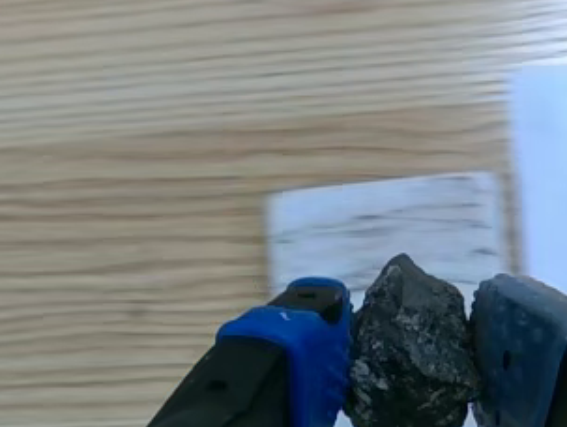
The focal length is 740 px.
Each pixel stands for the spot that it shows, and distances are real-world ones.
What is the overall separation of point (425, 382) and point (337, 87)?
0.360 ft

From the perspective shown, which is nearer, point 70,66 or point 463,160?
point 463,160

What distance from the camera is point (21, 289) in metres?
0.219

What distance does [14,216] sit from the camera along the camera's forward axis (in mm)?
224

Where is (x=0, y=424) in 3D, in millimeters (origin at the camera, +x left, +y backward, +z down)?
(81, -212, 61)

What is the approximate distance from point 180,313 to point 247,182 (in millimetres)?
41

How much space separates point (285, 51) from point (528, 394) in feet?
0.440

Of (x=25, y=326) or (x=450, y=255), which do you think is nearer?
(x=450, y=255)

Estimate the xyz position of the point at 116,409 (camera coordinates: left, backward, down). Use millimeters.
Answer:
(47, -206, 55)

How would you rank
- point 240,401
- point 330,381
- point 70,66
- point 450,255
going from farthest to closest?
point 70,66, point 450,255, point 330,381, point 240,401

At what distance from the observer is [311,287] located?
0.436ft

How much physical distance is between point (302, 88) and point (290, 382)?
0.392ft

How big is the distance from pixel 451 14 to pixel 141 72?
90 mm

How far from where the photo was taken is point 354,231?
0.625ft

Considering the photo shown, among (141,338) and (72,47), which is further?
(72,47)

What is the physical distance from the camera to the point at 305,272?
190 mm

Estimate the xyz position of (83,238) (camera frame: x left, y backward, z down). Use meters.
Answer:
(0.057, -0.218, 0.008)

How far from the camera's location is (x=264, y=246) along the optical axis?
0.207 metres

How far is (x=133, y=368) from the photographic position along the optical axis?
207 millimetres

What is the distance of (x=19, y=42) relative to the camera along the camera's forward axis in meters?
0.235

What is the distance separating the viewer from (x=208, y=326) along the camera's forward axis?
0.675 ft

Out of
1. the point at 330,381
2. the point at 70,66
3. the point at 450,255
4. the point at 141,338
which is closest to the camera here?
the point at 330,381

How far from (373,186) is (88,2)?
0.344 ft
